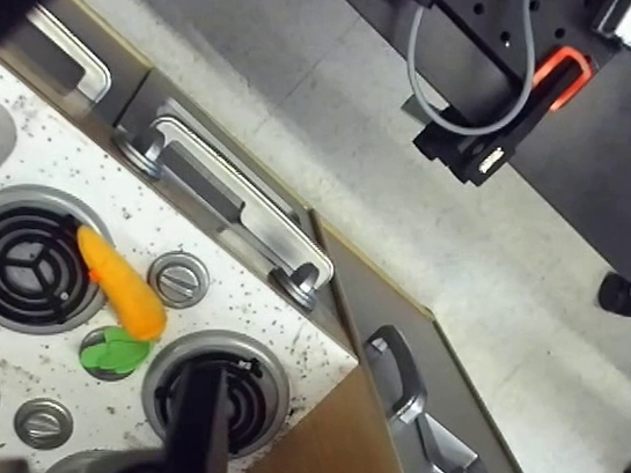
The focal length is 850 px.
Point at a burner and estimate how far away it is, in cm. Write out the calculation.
Pixel: (22, 268)
Endpoints: (23, 331), (36, 186)
Span in the image = √((36 - 23)² + (331 - 186)²) = 146 px
True span ≈ 12.8 cm
Distance = focal length × true span / span in the image = 850 × 12.8 / 146 = 74.5 cm
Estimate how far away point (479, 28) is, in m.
0.520
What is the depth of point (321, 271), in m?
0.845
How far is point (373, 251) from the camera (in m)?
1.313
